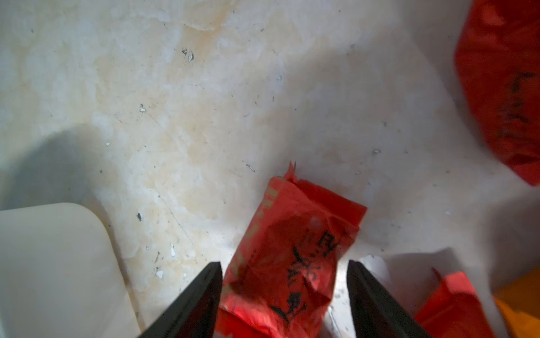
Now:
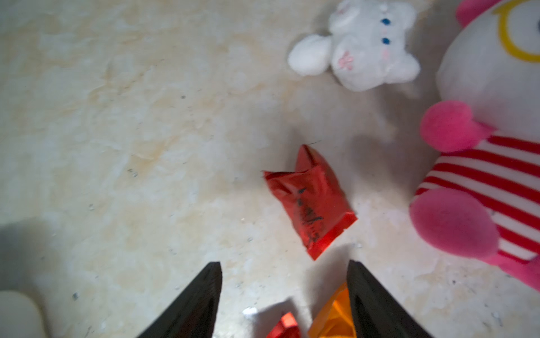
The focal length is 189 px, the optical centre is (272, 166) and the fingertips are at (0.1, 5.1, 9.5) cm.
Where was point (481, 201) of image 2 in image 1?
out of view
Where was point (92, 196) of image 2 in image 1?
[142, 92]
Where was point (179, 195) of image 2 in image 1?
[255, 83]
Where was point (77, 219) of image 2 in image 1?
[129, 124]
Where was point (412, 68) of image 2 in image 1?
out of view
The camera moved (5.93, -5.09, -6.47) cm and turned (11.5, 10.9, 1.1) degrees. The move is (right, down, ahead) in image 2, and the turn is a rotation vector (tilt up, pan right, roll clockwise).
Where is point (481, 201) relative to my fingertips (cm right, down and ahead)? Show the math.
Match in image 1: out of view, so can't triangulate
Depth by eye ≈ 12.0 cm
Right of the camera ≈ 13.3 cm
Down from the camera ≈ 2.0 cm
Offset = (right, down, depth) − fingertips = (13.3, 2.0, 12.0) − (0.1, 5.1, 9.5) = (13.2, -3.1, 2.5) cm
Between the fingers? no
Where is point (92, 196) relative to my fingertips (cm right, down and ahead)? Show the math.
Match in image 1: (142, 92)
Lens distortion: small, but non-square pixels can throw off triangulation
Depth by eye ≈ 19.5 cm
Right of the camera ≈ -18.6 cm
Down from the camera ≈ 2.8 cm
Offset = (right, down, depth) − fingertips = (-18.6, 2.8, 19.5) − (0.1, 5.1, 9.5) = (-18.7, -2.3, 10.0) cm
Between the fingers? no
